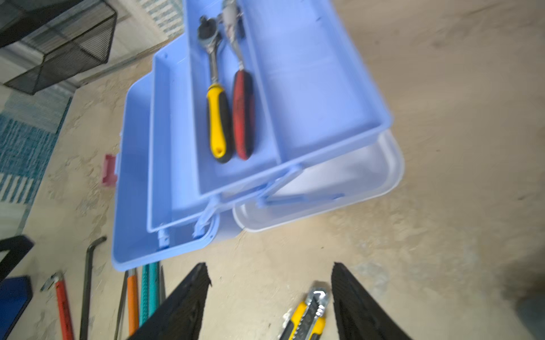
Input: How far is the surface at <445, 163> from me, looking through this camera?
Output: 7.4in.
Input: What is the depth value of the surface at <148, 207>?
Output: 7.5in.
Input: Which one is more distant from the lens: the surface at <356, 126> or the surface at <249, 157>?
Output: The surface at <249, 157>.
Input: The surface at <111, 190> — depth?
Output: 15.2in.
Input: The surface at <77, 13> or the surface at <262, 135>: which one is farther away from the camera?
Output: The surface at <77, 13>.
Input: How far is the surface at <111, 190> away from the surface at <148, 207>?
Output: 11.0in.
Input: What's the 3D distance the surface at <356, 126> to the surface at <249, 157>?
Output: 2.9in.
